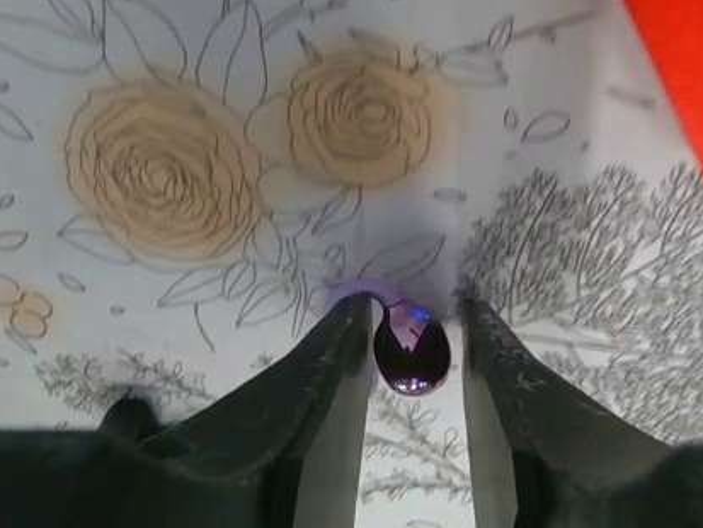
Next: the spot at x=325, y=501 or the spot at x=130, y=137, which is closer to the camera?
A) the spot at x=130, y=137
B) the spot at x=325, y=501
B
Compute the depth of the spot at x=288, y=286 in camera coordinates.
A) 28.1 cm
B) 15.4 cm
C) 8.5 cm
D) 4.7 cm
B
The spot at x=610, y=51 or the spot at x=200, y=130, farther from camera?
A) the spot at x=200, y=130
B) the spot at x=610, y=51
A
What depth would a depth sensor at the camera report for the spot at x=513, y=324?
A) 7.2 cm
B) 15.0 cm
B
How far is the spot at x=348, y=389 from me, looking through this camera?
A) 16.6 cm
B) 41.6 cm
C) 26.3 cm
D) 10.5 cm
D
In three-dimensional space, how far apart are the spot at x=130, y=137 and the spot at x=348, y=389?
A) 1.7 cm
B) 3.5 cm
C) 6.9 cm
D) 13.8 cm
C
